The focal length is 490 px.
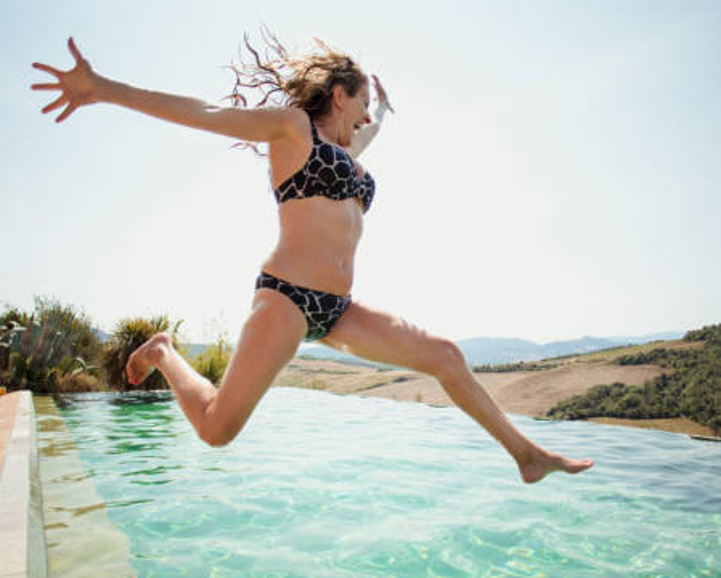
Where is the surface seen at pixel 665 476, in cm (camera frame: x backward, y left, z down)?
(-454, -302, 185)

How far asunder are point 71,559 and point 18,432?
7.78 ft

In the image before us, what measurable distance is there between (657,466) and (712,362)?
6.66 meters

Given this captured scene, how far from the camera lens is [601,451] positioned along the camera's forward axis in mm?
5708

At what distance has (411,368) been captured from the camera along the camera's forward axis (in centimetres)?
225

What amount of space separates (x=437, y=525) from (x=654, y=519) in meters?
1.61

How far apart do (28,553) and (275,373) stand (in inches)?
43.8

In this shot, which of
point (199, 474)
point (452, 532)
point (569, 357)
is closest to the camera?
point (452, 532)

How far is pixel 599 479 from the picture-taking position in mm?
4480

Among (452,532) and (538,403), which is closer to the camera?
(452,532)

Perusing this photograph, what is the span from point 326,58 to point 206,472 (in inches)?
149

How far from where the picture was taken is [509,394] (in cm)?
1241

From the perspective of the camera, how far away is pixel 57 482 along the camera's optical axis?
3987mm

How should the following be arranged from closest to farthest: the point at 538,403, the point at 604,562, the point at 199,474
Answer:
the point at 604,562 → the point at 199,474 → the point at 538,403

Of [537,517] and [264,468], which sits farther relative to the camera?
[264,468]

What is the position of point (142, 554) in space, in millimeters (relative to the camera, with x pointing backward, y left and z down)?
(-2791, 1174, 1451)

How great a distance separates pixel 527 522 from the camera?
3.33 m

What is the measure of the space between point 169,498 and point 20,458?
100cm

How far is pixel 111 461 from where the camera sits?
16.2 ft

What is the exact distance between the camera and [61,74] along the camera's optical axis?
1.99 metres

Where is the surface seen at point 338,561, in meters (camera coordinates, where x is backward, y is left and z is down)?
(-2.77, 0.12, 1.53)

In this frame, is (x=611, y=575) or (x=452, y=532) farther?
(x=452, y=532)

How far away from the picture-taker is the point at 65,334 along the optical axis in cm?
1092
